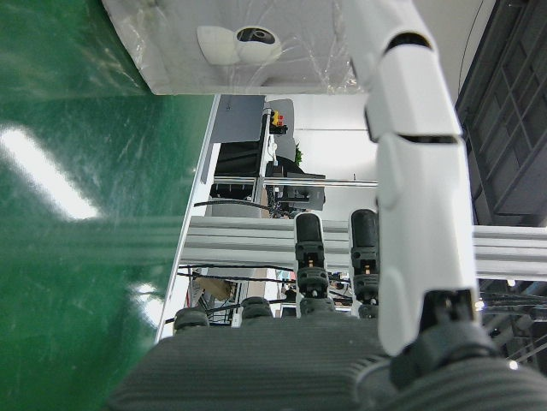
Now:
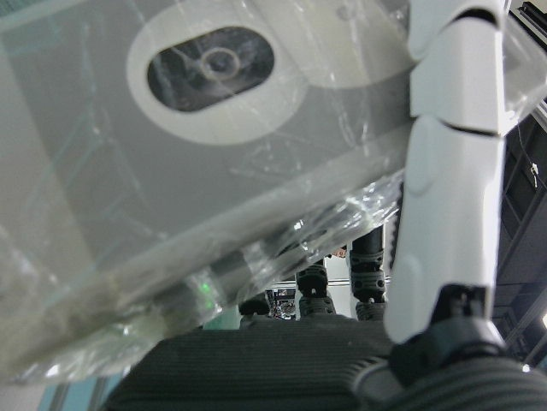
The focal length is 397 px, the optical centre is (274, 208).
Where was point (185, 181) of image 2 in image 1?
out of view
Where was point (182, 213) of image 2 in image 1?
out of view
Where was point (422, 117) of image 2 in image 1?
moved
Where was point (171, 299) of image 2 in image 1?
out of view
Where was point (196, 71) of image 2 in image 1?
out of view
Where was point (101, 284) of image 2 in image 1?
out of view
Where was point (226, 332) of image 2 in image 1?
on the gripper
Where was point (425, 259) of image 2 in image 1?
moved
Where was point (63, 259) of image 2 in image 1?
out of view
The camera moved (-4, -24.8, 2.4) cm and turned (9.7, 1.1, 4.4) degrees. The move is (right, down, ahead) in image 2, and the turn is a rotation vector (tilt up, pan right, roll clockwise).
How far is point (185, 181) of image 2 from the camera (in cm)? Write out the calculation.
Same point in image 1: out of view, so can't triangulate
Estimated depth ≈ 10.5 cm
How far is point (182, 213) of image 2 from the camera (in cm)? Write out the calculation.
Same point in image 1: out of view, so can't triangulate
Estimated depth ≈ 10.3 cm
